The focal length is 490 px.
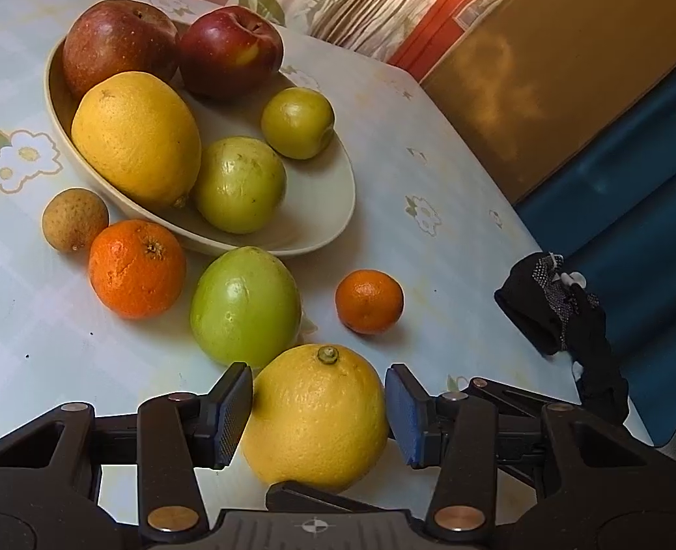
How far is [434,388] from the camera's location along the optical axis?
268mm

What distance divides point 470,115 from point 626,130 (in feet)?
0.939

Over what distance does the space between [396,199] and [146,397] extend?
0.255 m

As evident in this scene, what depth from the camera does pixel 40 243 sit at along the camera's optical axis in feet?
0.544

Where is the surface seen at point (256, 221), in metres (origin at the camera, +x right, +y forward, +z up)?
(-0.036, 0.215, 0.024)

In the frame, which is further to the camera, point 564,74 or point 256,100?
point 564,74

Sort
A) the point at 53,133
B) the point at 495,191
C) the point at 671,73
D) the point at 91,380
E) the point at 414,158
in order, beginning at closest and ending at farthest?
the point at 91,380 → the point at 53,133 → the point at 414,158 → the point at 495,191 → the point at 671,73

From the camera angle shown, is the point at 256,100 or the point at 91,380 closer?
the point at 91,380

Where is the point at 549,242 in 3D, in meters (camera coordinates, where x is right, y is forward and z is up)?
(0.382, 0.821, 0.057)

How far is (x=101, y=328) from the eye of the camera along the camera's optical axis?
0.166 metres

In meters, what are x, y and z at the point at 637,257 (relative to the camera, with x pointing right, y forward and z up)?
(0.475, 0.666, 0.025)

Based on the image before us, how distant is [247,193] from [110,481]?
13.0 centimetres

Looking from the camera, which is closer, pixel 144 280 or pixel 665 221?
pixel 144 280

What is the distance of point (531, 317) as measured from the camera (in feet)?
1.222

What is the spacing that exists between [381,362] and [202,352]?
0.101 metres

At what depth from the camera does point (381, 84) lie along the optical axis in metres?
0.517

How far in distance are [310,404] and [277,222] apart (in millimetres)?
136

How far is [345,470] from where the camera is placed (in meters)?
0.140

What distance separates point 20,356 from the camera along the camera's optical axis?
13.9 centimetres

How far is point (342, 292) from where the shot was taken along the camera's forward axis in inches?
9.57

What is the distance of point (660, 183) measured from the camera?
0.655 meters

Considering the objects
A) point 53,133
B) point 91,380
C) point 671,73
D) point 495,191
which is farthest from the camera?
point 671,73

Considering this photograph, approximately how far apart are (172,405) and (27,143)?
0.540 feet
